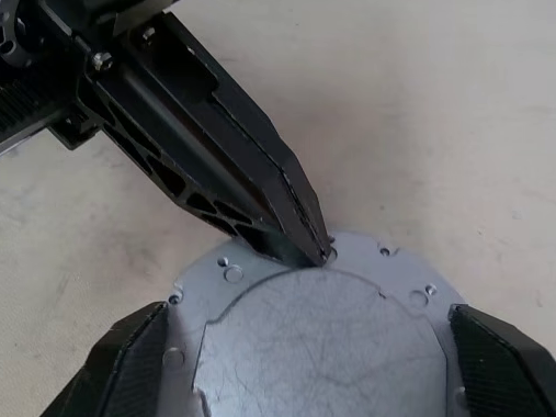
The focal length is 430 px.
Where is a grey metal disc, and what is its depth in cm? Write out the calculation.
Location: (311, 399)
Opposite edges: (163, 375), (460, 375)
Span in pixels = 460 - 163 = 297 px
Physical span ≈ 6.5 cm
Distance = focal length · physical span / span in pixels = 430 · 6.5 / 297 = 9.4 cm
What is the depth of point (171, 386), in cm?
9.3
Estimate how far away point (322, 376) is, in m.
0.091
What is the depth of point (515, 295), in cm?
14.9
